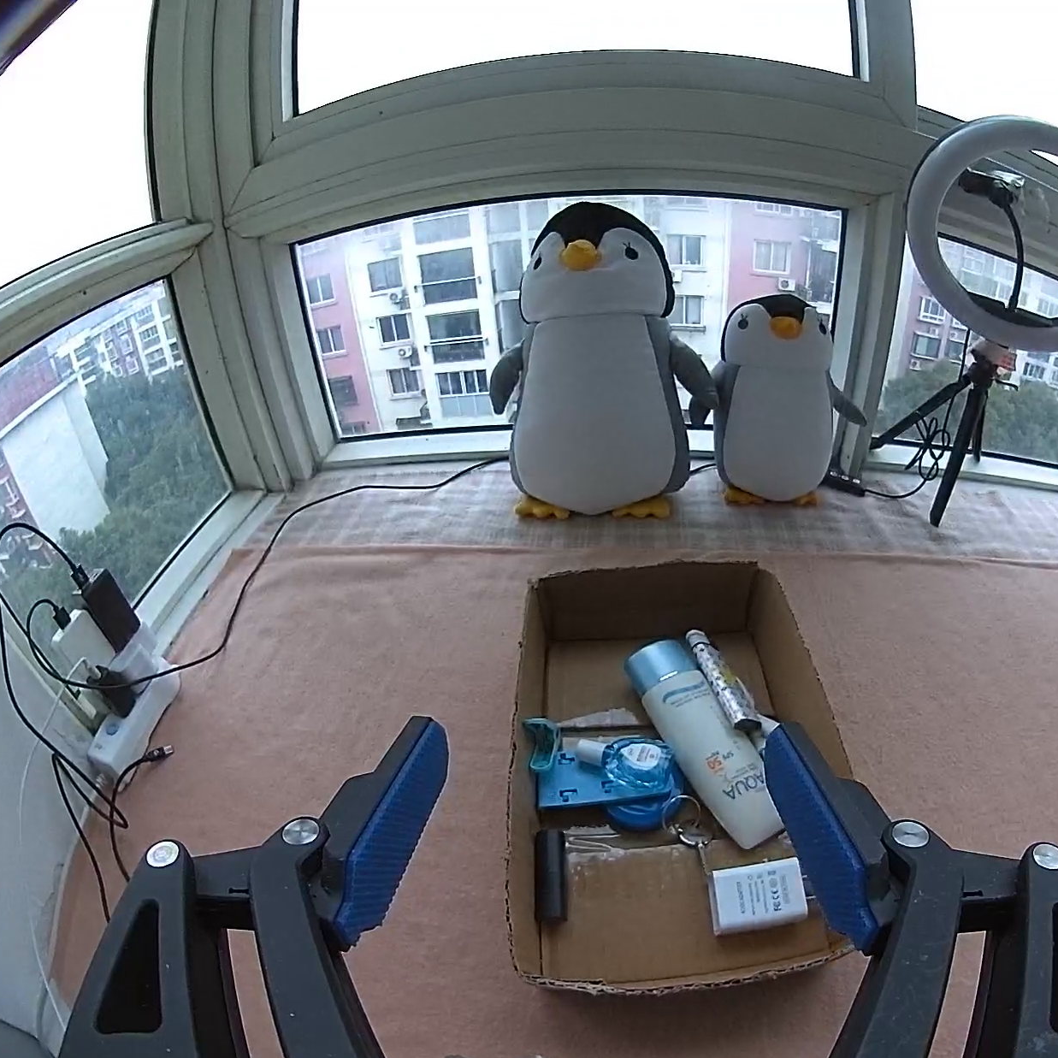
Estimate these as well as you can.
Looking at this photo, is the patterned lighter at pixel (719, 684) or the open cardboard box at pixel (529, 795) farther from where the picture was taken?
patterned lighter
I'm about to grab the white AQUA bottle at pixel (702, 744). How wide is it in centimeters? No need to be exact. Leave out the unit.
4
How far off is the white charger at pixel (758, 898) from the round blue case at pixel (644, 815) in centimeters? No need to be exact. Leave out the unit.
8
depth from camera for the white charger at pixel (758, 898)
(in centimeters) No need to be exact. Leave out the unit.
22
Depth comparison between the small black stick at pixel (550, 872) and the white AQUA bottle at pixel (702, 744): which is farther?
white AQUA bottle
